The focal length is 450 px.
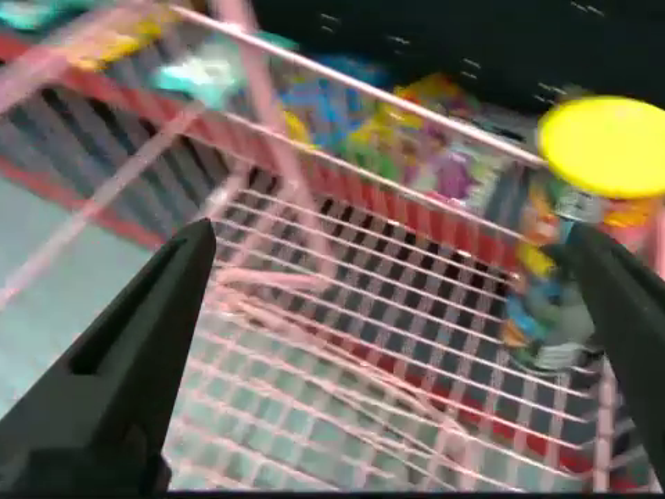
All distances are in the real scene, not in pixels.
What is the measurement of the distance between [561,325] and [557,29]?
0.512 meters

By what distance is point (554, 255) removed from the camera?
25.6cm

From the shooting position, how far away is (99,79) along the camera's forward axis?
28.39 inches

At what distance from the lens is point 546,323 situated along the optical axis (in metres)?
0.300

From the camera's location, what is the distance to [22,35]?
0.829m

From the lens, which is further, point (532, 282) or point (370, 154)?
point (370, 154)

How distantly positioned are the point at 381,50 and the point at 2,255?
1070 millimetres

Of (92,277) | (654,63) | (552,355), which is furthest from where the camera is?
(92,277)

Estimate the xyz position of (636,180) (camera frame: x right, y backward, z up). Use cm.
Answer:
(14.6, -20.5, 3.3)

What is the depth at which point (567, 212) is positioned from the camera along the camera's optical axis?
0.749 ft

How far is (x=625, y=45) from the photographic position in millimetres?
587

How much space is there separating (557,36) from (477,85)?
14.2 centimetres

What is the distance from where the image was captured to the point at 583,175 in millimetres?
212

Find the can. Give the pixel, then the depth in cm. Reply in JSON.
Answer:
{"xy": [561, 277], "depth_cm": 26.4}

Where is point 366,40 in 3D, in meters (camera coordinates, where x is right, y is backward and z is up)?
(0.061, -0.783, 0.361)

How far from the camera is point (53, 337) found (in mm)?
1049

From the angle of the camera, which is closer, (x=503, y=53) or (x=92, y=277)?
(x=503, y=53)

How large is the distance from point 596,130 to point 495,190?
0.363 metres
